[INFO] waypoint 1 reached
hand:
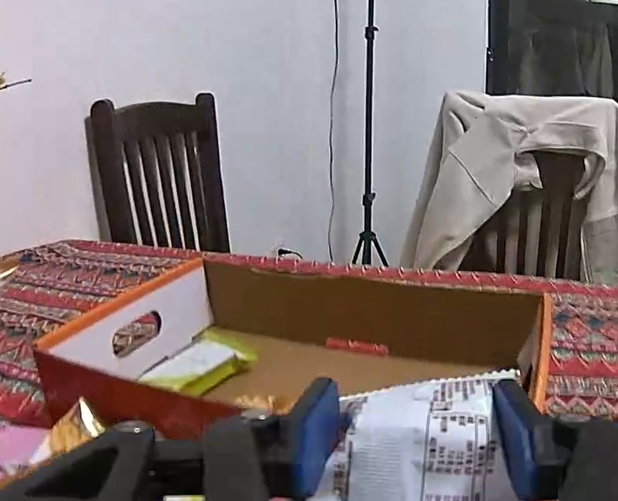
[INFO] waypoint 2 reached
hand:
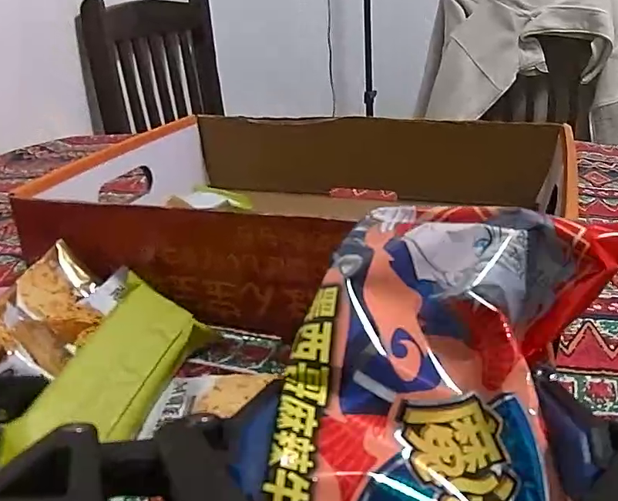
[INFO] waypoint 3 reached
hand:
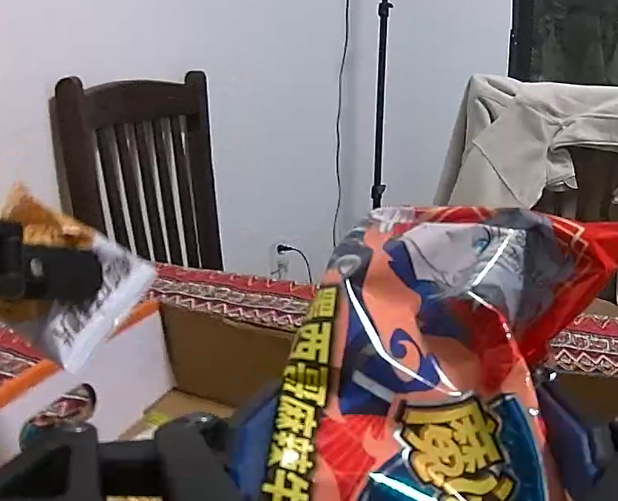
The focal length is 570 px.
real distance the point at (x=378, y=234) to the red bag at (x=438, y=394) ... 2 in
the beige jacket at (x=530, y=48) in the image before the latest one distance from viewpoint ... 46 in
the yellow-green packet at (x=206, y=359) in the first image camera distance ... 18 in
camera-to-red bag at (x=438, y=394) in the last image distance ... 5 in
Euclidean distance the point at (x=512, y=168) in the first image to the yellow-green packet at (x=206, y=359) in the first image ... 40 in
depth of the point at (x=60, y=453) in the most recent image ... 3 in
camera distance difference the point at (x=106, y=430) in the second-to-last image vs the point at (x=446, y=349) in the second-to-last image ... 3 in
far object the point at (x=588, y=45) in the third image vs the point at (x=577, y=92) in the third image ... the point at (x=588, y=45) in the third image
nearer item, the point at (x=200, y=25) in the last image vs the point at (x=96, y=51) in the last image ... the point at (x=96, y=51) in the last image
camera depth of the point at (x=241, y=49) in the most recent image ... 50 in
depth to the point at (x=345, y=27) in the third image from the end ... 71 in
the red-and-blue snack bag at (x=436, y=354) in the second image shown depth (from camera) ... 5 in
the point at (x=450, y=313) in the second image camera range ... 5 in
